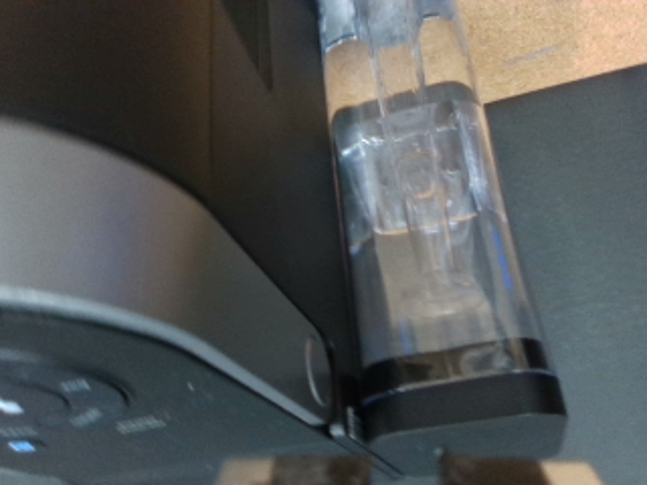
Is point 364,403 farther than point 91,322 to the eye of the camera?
Yes

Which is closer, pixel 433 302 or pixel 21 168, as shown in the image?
pixel 21 168

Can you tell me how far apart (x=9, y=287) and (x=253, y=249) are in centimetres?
7.4

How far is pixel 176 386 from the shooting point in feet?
0.492

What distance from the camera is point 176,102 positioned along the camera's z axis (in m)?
0.148

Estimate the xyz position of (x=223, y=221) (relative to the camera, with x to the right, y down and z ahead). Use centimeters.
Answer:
(-2.8, -0.5, 15.4)

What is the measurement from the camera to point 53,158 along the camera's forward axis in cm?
11.6

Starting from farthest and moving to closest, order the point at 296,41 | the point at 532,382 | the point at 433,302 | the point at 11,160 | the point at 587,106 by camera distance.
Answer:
the point at 587,106 > the point at 296,41 > the point at 433,302 > the point at 532,382 > the point at 11,160

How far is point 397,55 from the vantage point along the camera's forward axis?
32.3cm

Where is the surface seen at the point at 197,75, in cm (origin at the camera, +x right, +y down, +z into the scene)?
(-3.5, -4.3, 16.0)

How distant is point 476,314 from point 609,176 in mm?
289

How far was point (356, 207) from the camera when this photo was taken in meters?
0.284

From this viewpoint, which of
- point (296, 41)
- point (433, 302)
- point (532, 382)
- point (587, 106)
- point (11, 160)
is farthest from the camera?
point (587, 106)

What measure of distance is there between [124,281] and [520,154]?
44.2 centimetres

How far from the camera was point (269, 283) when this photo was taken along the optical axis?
6.94 inches

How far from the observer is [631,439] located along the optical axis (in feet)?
1.284

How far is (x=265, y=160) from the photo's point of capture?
7.82 inches

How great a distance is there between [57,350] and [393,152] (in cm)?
19.8

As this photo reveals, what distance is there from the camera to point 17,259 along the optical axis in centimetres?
10.5

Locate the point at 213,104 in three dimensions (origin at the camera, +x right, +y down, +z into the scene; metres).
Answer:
(-0.032, -0.036, 0.164)

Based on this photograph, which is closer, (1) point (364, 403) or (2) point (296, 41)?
(1) point (364, 403)

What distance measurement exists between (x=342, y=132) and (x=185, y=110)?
164 millimetres
